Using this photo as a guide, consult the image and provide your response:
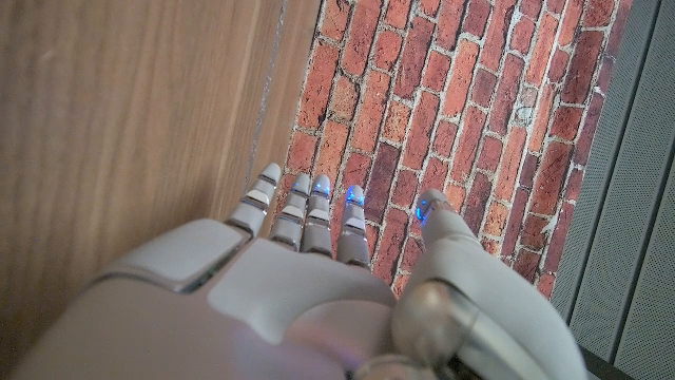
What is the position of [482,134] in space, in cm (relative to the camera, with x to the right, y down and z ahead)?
(36.8, -15.4, 61.3)

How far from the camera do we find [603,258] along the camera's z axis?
1127 millimetres

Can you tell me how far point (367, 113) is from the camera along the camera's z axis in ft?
1.866

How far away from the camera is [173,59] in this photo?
0.128 meters

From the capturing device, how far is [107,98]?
0.316ft

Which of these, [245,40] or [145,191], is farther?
[245,40]

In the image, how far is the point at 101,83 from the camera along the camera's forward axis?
0.093m

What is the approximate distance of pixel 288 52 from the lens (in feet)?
1.179

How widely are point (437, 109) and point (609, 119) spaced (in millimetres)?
1253

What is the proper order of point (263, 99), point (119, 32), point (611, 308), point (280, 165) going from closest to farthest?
point (119, 32) → point (263, 99) → point (280, 165) → point (611, 308)

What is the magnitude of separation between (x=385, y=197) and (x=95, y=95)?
1.782 feet

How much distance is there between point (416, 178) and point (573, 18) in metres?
0.600

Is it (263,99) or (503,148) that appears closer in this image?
(263,99)

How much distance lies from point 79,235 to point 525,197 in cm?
84.6

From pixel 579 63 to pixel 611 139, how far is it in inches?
34.18

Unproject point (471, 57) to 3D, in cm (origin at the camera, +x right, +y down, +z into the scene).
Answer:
(33.0, -32.9, 59.4)

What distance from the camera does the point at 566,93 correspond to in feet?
2.128

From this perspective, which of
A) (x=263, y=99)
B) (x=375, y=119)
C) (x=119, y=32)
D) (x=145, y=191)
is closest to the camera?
(x=119, y=32)

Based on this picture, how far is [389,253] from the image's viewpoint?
0.608m

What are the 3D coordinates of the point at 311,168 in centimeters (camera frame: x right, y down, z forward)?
(-7.2, -6.6, 56.4)

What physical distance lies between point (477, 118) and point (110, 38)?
0.692 meters

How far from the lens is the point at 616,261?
110.0cm

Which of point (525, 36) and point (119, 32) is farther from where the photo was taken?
point (525, 36)
